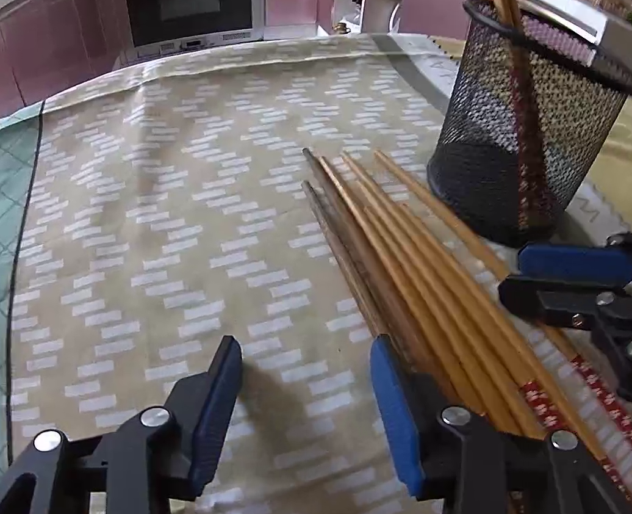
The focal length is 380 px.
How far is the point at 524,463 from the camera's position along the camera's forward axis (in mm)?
63

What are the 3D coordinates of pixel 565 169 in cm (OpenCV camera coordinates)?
(11.2, -3.8, 13.8)

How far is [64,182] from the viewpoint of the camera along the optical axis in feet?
0.585

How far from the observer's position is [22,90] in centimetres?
72.7

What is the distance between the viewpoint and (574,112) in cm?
11.2

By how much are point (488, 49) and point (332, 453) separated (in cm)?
16.0

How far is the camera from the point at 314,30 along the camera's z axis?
214.3cm

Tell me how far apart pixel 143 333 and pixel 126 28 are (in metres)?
2.377

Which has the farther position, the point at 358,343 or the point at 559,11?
the point at 559,11

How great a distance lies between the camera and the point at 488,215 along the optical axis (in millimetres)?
166

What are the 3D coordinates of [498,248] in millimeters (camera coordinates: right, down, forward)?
(89, -4, 170)

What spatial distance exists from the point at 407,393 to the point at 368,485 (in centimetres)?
4.2

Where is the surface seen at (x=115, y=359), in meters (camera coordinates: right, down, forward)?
(-0.075, 0.039, 0.123)

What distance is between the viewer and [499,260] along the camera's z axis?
16.1 cm

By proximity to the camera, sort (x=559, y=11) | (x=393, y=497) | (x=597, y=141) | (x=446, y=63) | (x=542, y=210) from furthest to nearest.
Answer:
1. (x=559, y=11)
2. (x=446, y=63)
3. (x=542, y=210)
4. (x=597, y=141)
5. (x=393, y=497)

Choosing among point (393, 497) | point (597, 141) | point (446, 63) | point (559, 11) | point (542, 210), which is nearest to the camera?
point (393, 497)

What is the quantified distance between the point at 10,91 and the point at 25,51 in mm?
183

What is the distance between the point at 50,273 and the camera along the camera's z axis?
0.466 feet

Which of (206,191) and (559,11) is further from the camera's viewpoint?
(559,11)

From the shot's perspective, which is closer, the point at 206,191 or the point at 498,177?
the point at 498,177

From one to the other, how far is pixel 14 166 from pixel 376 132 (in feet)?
0.784

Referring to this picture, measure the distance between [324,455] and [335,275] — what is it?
0.072 metres

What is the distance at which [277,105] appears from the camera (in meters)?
0.231
